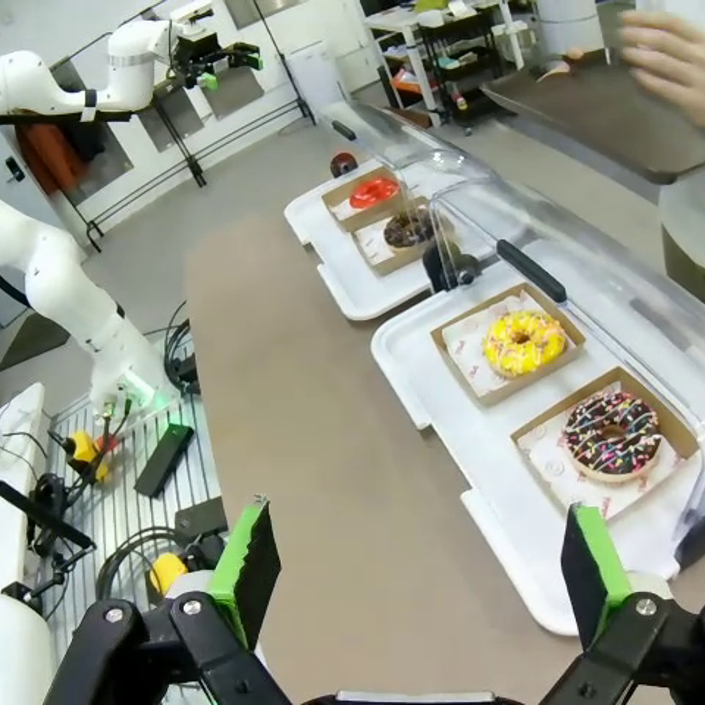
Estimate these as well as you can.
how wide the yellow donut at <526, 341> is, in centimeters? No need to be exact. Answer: I'd say 9 centimeters.
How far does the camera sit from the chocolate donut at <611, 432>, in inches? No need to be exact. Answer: Maybe 19 inches.
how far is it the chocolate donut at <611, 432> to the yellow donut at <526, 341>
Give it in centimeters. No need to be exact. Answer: Estimated: 17 centimeters.
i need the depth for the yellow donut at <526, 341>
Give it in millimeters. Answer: Depth: 609 millimeters.
